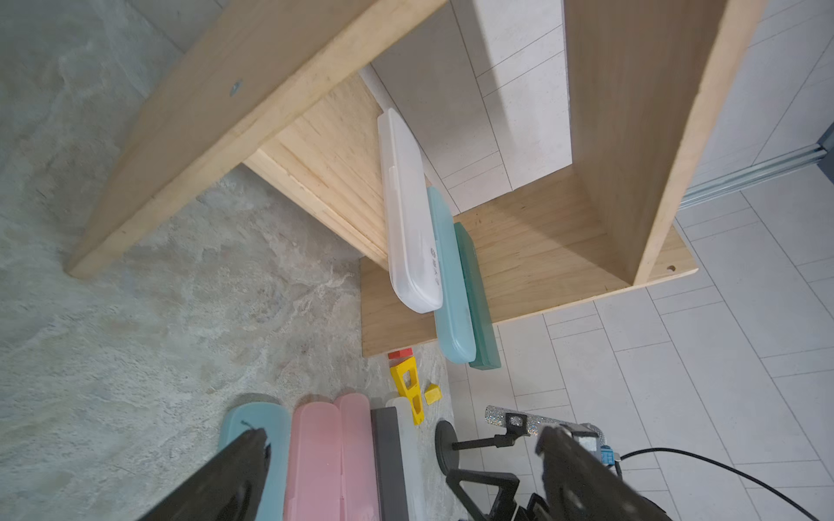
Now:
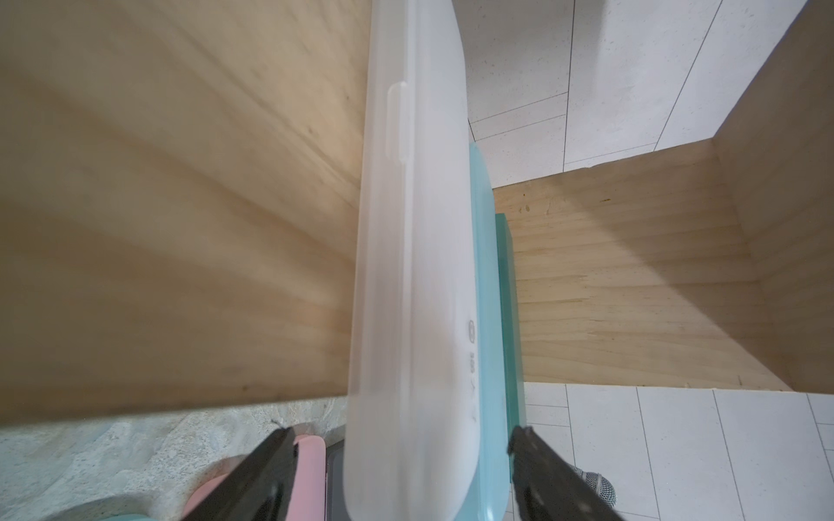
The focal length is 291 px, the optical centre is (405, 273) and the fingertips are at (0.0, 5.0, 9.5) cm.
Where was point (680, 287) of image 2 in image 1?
[569, 246]
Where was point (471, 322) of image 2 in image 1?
[431, 249]
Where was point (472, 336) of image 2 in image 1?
[433, 255]
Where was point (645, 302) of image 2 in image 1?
[552, 259]
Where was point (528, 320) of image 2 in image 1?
[490, 286]
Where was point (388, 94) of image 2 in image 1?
[389, 170]
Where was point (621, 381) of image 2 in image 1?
[546, 306]
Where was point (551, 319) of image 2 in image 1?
[503, 282]
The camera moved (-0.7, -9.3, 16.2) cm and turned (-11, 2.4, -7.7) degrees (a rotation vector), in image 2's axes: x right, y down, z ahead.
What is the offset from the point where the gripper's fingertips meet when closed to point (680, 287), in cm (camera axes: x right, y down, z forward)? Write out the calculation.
In image 1: (569, 246)
Lens distortion: small
Corrected for the turn = (569, 246) rotated by (11, -2.4, 7.7) degrees = (564, 211)
Disparity in x = 564 - 680 = -116 px
Pixels from centre = 564 - 405 = 159 px
Depth = (focal length · move right - pixels from centre · move ahead) / disparity = (291 · (-0.7) - 159 · 16.2) / (-116) = (-203.7 - 2575.8) / (-116) = -2779.5 / (-116) = 24.0 cm
Right of the camera ≈ 22.7 cm
Down from the camera ≈ 1.0 cm
From the fingertips = (right, down, depth) - fingertips = (22.7, 1.0, 24.0) - (0.0, 5.0, 9.5) = (22.7, -4.0, 14.5) cm
If I closed now, would that point be between the fingertips? no
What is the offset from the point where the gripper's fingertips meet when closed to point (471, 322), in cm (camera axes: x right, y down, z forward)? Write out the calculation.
In image 1: (431, 249)
Lens distortion: small
Corrected for the turn = (431, 249) rotated by (11, -2.4, 7.7) degrees = (426, 195)
Disparity in y = 195 - 322 = -127 px
Pixels from centre = 195 - 273 = -78 px
Depth = (focal length · move down - pixels from centre · move ahead) / disparity = (291 · (-9.3) - (-78) · 16.2) / (-127) = (-2706.3 - (-1263.6)) / (-127) = -1442.7 / (-127) = 11.4 cm
Right of the camera = (x - centre x) · depth / focal length = (471 - 405) · 11.4 / 291 = 2.6 cm
Down from the camera = (y - centre y) · depth / focal length = (322 - 273) · 11.4 / 291 = 1.9 cm
From the fingertips = (right, down, depth) - fingertips = (2.6, 1.9, 11.4) - (0.0, 5.0, 9.5) = (2.6, -3.1, 1.9) cm
If I closed now, would that point be between the fingertips? no
